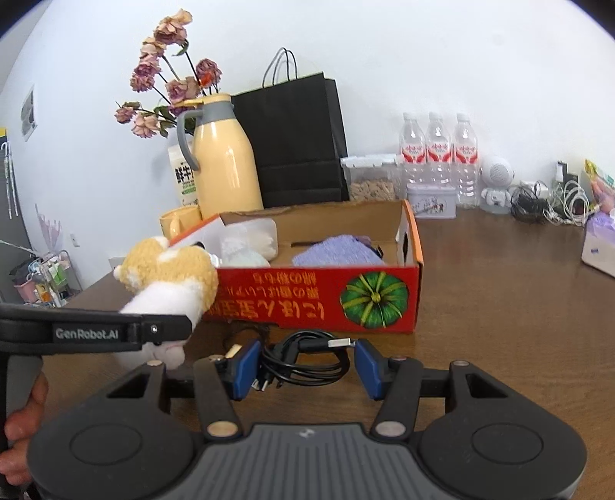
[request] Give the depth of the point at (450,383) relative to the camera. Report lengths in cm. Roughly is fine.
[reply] Approximately 8 cm.
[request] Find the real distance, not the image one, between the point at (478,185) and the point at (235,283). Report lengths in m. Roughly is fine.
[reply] Approximately 0.59 m.
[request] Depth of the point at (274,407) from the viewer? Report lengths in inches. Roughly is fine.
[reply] Approximately 8 in.
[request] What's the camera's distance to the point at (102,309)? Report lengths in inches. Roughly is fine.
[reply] Approximately 15 in.
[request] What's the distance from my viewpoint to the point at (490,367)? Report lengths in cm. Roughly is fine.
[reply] Approximately 19 cm.
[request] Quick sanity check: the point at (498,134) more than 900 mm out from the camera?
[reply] No.
